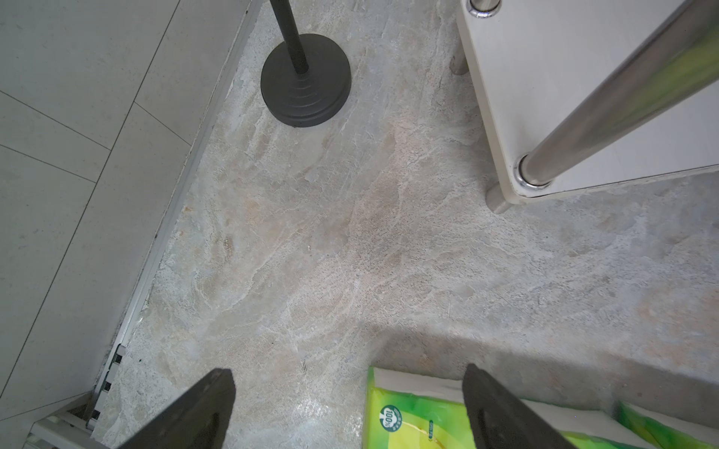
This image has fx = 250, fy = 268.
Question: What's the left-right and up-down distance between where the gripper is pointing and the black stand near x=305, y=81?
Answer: left: 5.2 centimeters, up: 10.4 centimeters

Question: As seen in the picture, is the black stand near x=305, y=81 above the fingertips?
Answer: yes

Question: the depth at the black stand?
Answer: 29.2 centimeters

